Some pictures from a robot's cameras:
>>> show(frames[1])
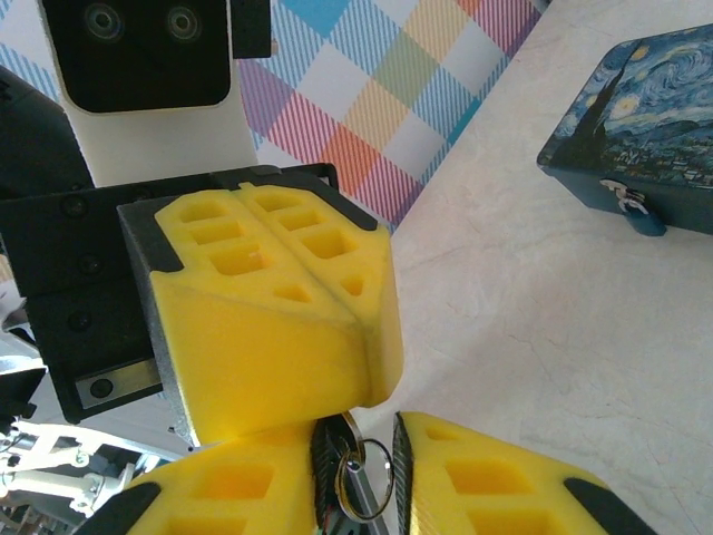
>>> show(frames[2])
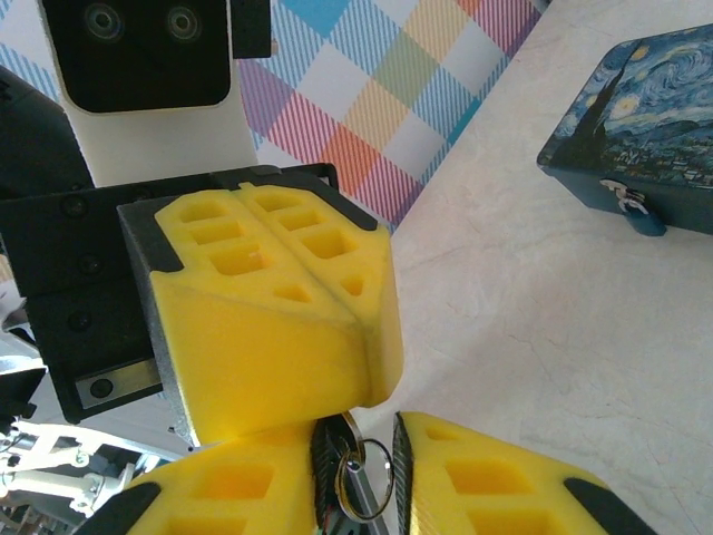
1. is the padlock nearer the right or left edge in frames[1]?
Right
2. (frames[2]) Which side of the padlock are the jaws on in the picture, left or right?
Left
